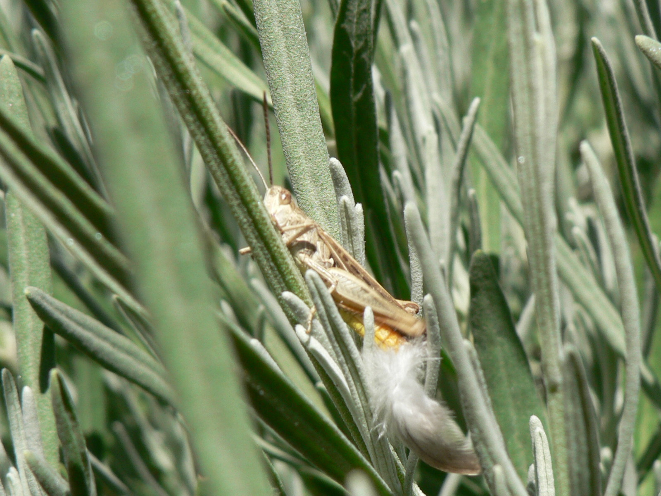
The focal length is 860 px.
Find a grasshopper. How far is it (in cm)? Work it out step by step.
Pixel: (342, 273)
Endpoints: (264, 198), (406, 339)
Size in pixels = √((406 − 264)² + (339 − 198)²) = 200 px
Physical size ≈ 2.1 cm
Depth = focal length × physical size ÷ size in pixels = 860 × 2.1 ÷ 200 = 9.0 cm
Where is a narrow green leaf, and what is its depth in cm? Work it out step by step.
Pixel: (503, 362)
Endpoints: (477, 253), (527, 475)
Size in pixels = √((527 − 477)² + (475 − 253)²) = 228 px
Physical size ≈ 2.1 cm
Depth = focal length × physical size ÷ size in pixels = 860 × 2.1 ÷ 228 = 7.9 cm
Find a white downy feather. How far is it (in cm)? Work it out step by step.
Pixel: (415, 408)
Endpoints: (370, 346), (462, 473)
Size in pixels = √((462 − 370)² + (473 − 346)²) = 157 px
Physical size ≈ 1.3 cm
Depth = focal length × physical size ÷ size in pixels = 860 × 1.3 ÷ 157 = 7.1 cm
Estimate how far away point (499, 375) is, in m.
0.080
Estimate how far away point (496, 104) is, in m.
0.109
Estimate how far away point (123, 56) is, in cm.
4.7
